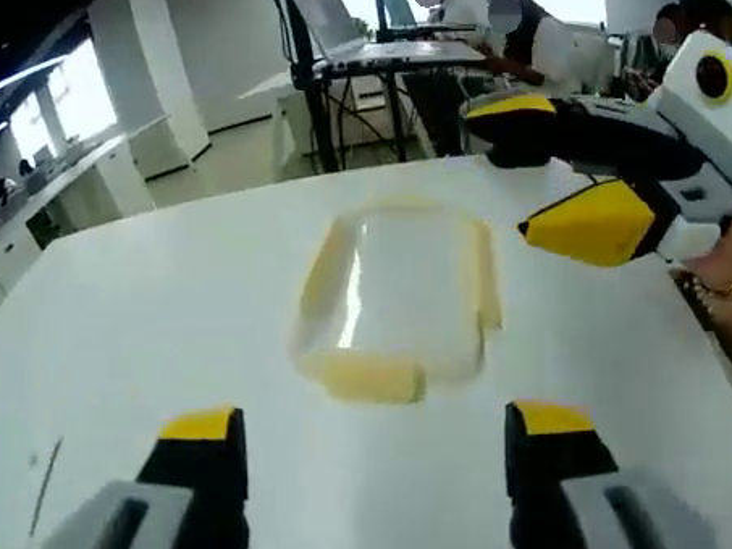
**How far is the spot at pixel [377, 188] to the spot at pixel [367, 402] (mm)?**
Approximately 293 mm.

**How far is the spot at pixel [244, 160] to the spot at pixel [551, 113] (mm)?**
Approximately 3363 mm.

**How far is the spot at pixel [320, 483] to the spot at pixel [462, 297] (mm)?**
Approximately 173 mm.

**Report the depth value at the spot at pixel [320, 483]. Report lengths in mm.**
Approximately 174 mm.

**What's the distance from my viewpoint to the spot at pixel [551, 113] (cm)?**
Approximately 13.1 cm.

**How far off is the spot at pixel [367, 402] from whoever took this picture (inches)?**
Approximately 8.4 in.

